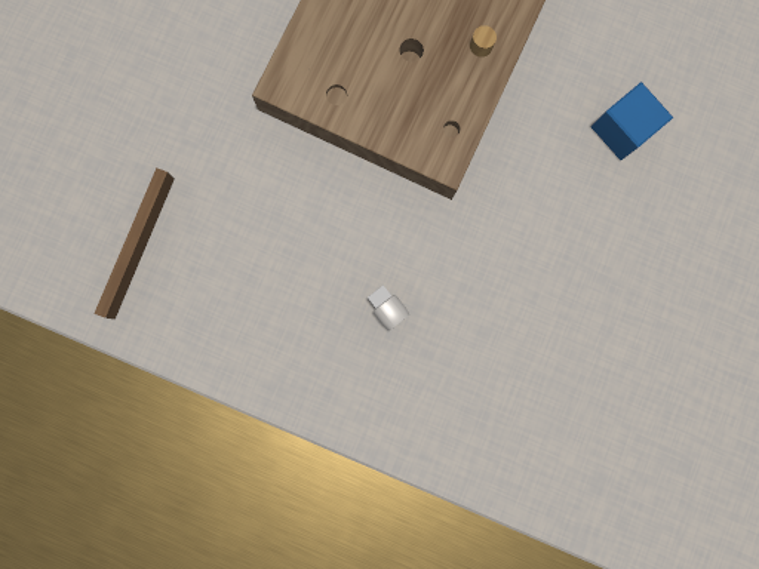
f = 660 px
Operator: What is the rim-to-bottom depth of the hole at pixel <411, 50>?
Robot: 19 millimetres
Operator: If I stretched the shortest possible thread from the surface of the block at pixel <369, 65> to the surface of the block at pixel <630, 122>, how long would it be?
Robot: 68 millimetres
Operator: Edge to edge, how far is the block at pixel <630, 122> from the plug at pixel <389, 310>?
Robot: 188 millimetres
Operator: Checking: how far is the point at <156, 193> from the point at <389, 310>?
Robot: 175 millimetres
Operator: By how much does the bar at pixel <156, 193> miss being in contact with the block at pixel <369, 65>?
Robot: 76 millimetres
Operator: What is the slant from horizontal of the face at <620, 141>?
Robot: 90 degrees
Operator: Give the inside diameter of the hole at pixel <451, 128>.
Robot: 12 millimetres
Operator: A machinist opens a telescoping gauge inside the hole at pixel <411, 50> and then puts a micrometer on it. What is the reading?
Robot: 17 millimetres
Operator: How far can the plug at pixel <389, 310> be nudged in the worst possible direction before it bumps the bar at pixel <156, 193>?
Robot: 157 millimetres
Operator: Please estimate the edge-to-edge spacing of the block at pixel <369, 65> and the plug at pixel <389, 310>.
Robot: 78 millimetres
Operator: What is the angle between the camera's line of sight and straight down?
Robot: 6 degrees
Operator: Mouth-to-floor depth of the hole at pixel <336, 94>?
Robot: 5 millimetres
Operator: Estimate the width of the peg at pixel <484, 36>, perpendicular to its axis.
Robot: 16 millimetres
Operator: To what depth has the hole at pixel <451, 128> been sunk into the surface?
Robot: 9 millimetres
